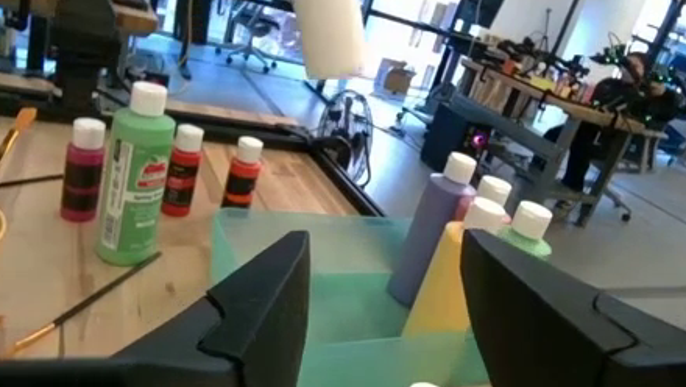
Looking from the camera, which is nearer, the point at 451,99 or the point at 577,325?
the point at 577,325

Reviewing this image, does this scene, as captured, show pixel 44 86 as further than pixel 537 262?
Yes

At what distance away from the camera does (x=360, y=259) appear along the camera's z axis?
0.56 meters

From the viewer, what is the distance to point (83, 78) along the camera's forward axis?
2.266 feet

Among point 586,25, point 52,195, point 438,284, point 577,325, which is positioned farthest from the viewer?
point 586,25

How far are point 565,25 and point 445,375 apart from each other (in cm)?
497.5

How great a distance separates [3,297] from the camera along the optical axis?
0.39 meters

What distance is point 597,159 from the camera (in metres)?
3.46

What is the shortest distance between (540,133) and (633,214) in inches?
55.31

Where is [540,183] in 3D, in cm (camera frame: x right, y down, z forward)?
(132.6, -7.0, 337.9)

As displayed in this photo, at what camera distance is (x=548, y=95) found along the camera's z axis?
3.18 m

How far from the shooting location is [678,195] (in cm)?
524.6

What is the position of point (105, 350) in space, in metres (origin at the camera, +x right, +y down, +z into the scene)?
(-0.171, 0.113, 0.372)

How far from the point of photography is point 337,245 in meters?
0.54

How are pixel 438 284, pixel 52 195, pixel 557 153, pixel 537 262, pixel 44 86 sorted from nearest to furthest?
pixel 537 262 < pixel 438 284 < pixel 52 195 < pixel 44 86 < pixel 557 153

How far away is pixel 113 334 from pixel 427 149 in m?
3.53

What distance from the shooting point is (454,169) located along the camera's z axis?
456 millimetres

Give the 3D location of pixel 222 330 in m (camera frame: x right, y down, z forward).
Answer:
(-0.015, 0.017, 0.065)

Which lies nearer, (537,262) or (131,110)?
(537,262)

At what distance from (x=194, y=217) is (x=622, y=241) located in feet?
12.19

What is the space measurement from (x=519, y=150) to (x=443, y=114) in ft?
2.15

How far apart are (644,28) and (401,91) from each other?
2.41 metres

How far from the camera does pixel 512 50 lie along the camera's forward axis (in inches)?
137.44
